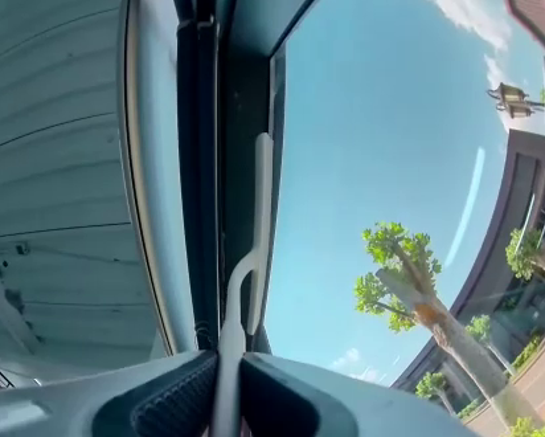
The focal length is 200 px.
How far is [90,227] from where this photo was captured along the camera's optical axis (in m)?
0.990

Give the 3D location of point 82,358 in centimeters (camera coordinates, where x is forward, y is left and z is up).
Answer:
(117.8, 194.2, -141.4)

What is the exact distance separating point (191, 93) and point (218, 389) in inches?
9.50

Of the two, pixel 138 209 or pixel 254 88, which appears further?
pixel 254 88

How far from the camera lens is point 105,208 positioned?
99.9 centimetres

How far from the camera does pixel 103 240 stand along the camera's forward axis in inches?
40.97

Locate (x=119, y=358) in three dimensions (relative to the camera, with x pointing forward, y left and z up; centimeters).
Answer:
(130.8, 147.6, -135.8)

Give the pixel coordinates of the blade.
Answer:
(262, 211)

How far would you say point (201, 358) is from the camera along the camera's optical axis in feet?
0.261

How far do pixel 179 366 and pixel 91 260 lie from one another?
1575 mm

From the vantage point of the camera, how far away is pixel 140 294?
122.6 centimetres

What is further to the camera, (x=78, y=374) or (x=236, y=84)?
(x=78, y=374)

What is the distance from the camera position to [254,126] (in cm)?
22.2

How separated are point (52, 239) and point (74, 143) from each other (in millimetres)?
712

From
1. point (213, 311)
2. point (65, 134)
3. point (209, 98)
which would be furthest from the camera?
point (65, 134)

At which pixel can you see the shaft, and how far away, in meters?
(220, 416), 0.065 meters

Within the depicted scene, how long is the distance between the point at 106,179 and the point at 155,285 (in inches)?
47.12

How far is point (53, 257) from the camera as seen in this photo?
3.041 ft

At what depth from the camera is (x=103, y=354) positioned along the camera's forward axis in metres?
1.246
